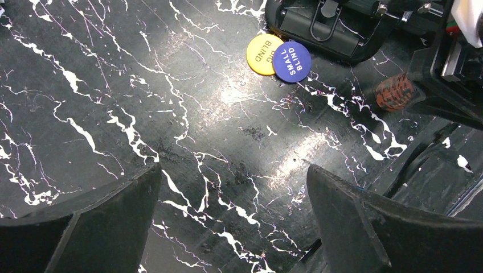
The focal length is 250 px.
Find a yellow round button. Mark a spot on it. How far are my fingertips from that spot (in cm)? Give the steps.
Where the fingertips would meet: at (233, 168), depth ≈ 14.9 cm
Yellow round button: at (263, 45), depth ≈ 29.1 cm
Ahead = object depth - fingertip depth = 29.1 - 14.9 = 14.2 cm
Right of the fingertips ≈ 3.4 cm
Down from the fingertips ≈ -12.9 cm
Total distance = sqrt(ahead^2 + right^2 + down^2) = sqrt(14.2^2 + 3.4^2 + (-12.9)^2) = 19.5 cm
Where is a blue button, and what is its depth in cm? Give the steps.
Pixel: (292, 60)
Opposite edges: (291, 41), (291, 82)
Apparent size = 82 - 41 = 41 px
Physical size ≈ 4.8 cm
Distance from the camera = focal length * physical size / apparent size = 250 * 4.8 / 41 = 29.3 cm
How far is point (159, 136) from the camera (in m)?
0.291
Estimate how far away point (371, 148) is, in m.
0.294
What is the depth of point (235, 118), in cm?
29.2
